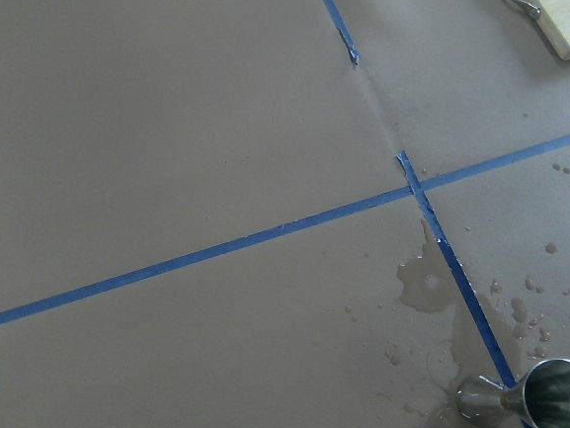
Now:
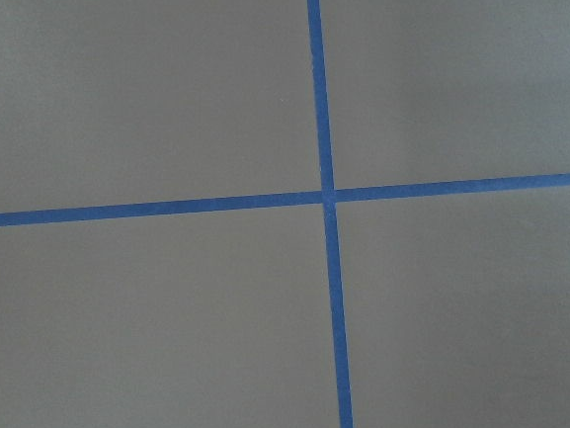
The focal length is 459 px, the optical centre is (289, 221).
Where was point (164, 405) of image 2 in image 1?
out of view
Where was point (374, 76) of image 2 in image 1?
[17, 211]
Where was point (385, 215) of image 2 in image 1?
[34, 329]
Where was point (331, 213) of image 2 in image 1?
out of view
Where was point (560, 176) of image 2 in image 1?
[194, 254]
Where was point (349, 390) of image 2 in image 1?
out of view
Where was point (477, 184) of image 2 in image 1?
[118, 280]
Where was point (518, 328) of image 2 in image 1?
[175, 407]
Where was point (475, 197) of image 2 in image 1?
[118, 291]
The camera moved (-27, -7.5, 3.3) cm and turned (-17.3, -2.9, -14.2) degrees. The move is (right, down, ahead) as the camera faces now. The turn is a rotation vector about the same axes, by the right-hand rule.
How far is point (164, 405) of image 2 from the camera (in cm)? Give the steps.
In image 1: out of view, so can't triangulate
Depth ≈ 35.2 cm
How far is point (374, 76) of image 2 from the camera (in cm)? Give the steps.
In image 1: (17, 211)
Lens distortion: small
Corrected for the turn = (17, 211) rotated by (17.3, 2.9, 14.2) degrees = (57, 2)
Shift in x = 57 − 374 = -317 px
Pixels from centre = 57 − 289 = -232 px
Depth = (focal length × move right − pixels from centre × move ahead) ÷ shift = (459 × (-27) − (-232) × 3.3) ÷ (-317) = (-12393 − (-765.6)) ÷ (-317) = -11627.4 ÷ (-317) = 36.7 cm
